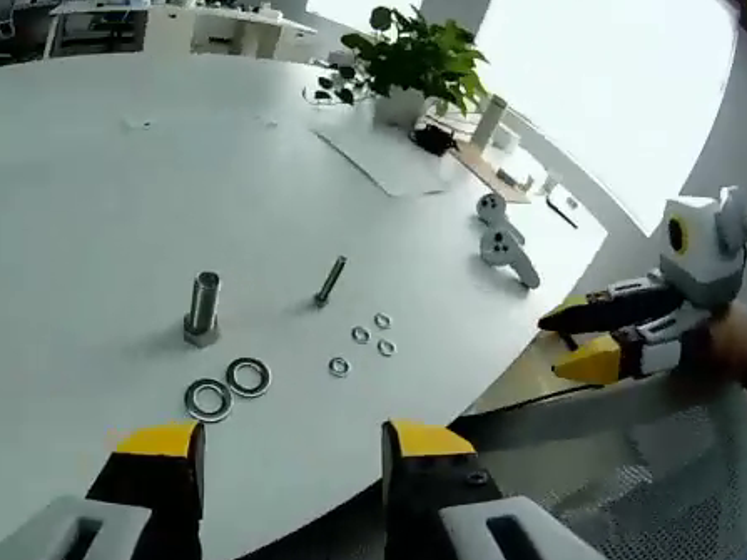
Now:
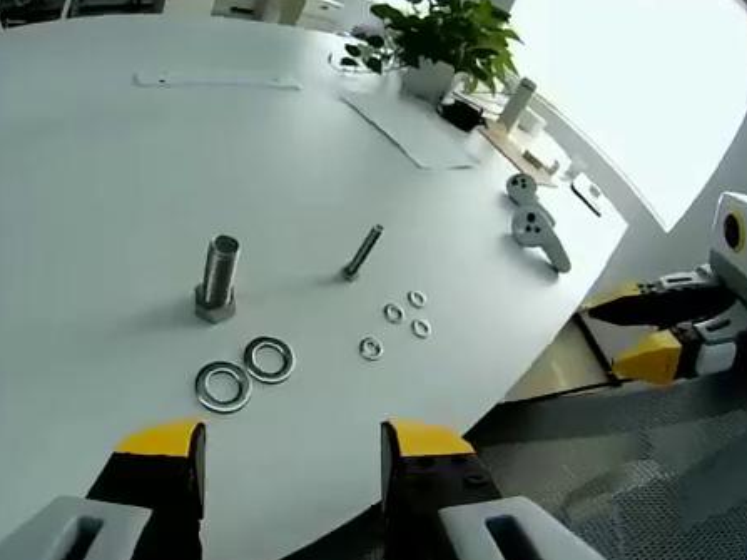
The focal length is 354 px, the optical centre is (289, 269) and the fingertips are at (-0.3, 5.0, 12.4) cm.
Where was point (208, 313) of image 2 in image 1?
[194, 338]
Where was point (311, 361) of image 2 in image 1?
[286, 378]
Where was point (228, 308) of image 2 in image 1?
[212, 333]
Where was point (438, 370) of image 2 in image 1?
[402, 384]
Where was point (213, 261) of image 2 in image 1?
[198, 294]
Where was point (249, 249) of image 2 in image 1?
[229, 281]
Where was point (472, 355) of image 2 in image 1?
[435, 370]
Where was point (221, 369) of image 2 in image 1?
[207, 385]
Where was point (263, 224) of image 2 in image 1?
[241, 258]
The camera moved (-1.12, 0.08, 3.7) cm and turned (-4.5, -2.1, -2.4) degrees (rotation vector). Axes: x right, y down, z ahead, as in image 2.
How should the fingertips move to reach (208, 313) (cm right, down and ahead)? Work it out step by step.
In image 1: (194, 338)
Lens distortion: small
Corrected for the turn = (194, 338) rotated by (4.5, 2.1, 2.4) degrees = (207, 305)
Parallax in y = 305 - 313 = -8 px, too small to triangulate
Depth by eye: about 24.3 cm
Right of the camera: about -5.7 cm
Down from the camera: about 3.1 cm
Offset = (right, down, depth) - fingertips = (-5.7, 3.1, 24.3) - (-0.3, 5.0, 12.4) = (-5.4, -1.9, 11.9) cm
Between the fingers? no
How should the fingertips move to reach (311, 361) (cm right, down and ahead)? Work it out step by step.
In image 1: (286, 378)
Lens distortion: small
Corrected for the turn = (286, 378) rotated by (4.5, 2.1, 2.4) degrees = (295, 348)
Parallax in x = 295 - 311 = -16 px
Pixels from centre = 295 - 289 = 6 px
Depth = (focal length * move right - pixels from centre * move ahead) / parallax = (354 * (-1.12) - 6 * 3.7) / (-16) = (-396.48 - 22.2) / (-16) = -418.68 / (-16) = 26.2 cm
Right of the camera: about 1.7 cm
Down from the camera: about 7.0 cm
Offset = (right, down, depth) - fingertips = (1.7, 7.0, 26.2) - (-0.3, 5.0, 12.4) = (2.0, 2.0, 13.8) cm
Between the fingers? no
